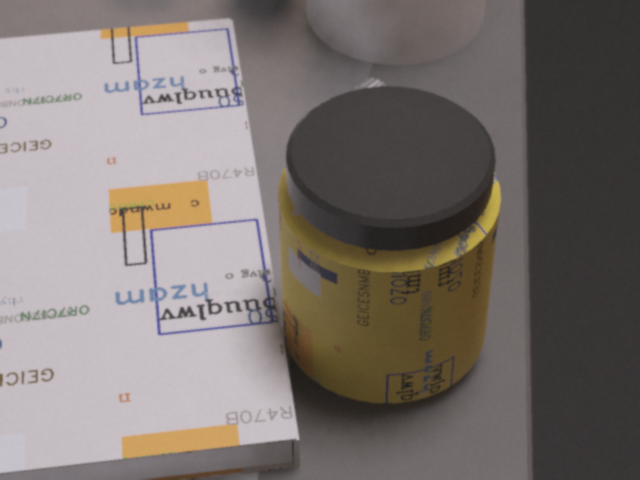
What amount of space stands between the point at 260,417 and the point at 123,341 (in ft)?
0.209

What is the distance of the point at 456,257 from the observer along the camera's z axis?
0.487 metres

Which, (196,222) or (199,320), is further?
(196,222)

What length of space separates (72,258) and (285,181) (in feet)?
0.357

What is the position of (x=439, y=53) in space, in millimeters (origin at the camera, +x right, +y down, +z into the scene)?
(57, -89, 684)

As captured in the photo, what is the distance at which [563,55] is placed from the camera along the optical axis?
5.973 ft

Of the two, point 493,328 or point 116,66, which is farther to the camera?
point 116,66

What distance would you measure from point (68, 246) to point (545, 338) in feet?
3.212

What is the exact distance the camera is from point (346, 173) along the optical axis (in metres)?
0.488

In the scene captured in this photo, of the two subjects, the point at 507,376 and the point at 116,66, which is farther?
the point at 116,66

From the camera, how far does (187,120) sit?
2.065ft

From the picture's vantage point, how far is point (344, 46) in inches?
26.99

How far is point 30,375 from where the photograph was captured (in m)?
0.529

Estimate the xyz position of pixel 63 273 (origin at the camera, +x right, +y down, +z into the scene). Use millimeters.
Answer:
(-101, 13, 565)

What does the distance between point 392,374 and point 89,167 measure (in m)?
0.171

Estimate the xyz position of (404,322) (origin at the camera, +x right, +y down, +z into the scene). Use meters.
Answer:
(0.029, 0.029, 0.501)

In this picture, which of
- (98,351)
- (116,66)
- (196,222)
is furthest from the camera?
(116,66)

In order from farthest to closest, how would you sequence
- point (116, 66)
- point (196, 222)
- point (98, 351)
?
point (116, 66) > point (196, 222) > point (98, 351)

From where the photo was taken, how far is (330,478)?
0.517m

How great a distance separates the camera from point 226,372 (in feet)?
1.737

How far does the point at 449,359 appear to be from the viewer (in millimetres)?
526

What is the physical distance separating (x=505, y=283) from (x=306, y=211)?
128mm

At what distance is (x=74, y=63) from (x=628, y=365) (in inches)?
36.84
